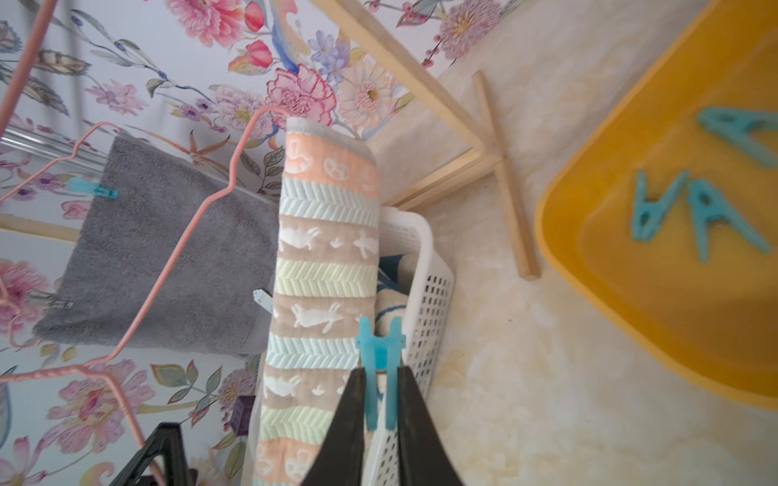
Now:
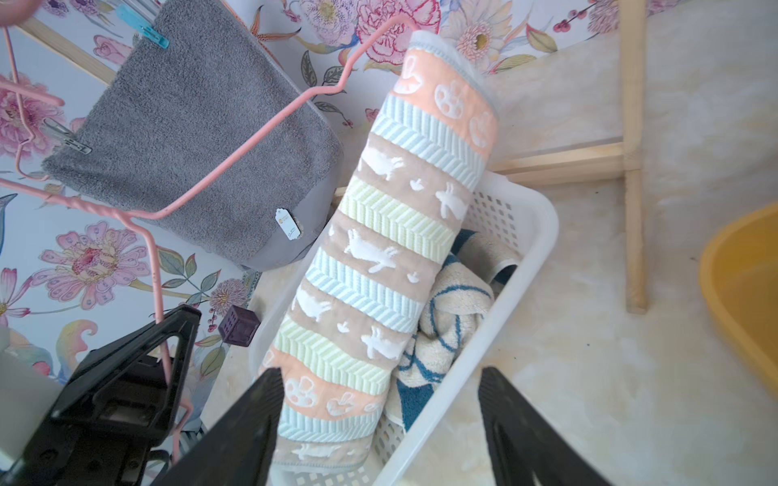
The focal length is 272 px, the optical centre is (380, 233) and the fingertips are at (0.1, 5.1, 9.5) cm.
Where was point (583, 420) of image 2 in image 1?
[521, 389]
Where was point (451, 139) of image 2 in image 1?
[349, 196]
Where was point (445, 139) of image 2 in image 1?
[345, 198]
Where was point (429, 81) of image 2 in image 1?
[316, 158]
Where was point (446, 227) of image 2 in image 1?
[369, 264]
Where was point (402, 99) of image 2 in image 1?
[298, 179]
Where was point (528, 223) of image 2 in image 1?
[418, 241]
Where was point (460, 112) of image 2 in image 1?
[347, 174]
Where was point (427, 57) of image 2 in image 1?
[308, 138]
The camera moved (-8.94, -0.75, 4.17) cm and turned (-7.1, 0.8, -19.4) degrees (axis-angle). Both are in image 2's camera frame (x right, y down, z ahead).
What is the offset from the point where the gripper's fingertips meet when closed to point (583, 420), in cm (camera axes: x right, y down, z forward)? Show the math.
Match in image 1: (521, 389)
Lens distortion: small
With the camera's turn undone = (521, 389) rotated by (7.1, -0.8, 19.4) degrees = (457, 380)
Parallax in x = 457 - 583 = -126 px
Pixels from centre = 457 - 380 = 77 px
Depth = (focal length * move right - pixels from centre * move ahead) / parallax = (272 * (-8.94) - 77 * 4.17) / (-126) = (-2431.68 - 321.09) / (-126) = -2752.77 / (-126) = 21.8 cm
Right of the camera ~ 16.3 cm
Down from the camera ~ 14.0 cm
Offset = (right, down, depth) - fingertips = (16.3, 14.0, 21.8) - (0.1, 5.1, 9.5) = (16.2, 8.9, 12.3) cm
Between the fingers? no
